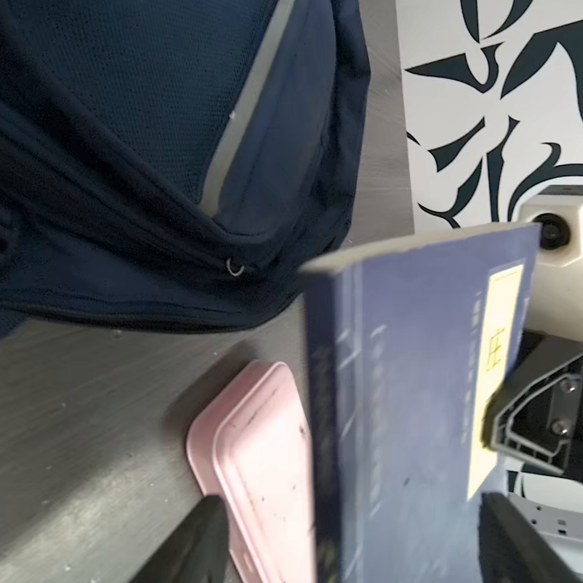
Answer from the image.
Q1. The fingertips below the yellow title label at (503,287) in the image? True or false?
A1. true

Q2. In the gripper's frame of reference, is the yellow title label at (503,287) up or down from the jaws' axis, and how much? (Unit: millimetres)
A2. up: 21 millimetres

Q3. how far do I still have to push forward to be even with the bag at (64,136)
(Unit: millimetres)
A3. 89 millimetres

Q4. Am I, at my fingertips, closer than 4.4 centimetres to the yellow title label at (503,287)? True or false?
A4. false

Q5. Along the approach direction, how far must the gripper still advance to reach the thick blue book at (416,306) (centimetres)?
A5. 2.8 centimetres

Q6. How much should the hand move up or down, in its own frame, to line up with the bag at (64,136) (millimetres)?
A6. up: 71 millimetres

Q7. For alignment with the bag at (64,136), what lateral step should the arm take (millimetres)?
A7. left: 99 millimetres

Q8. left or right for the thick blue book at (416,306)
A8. right

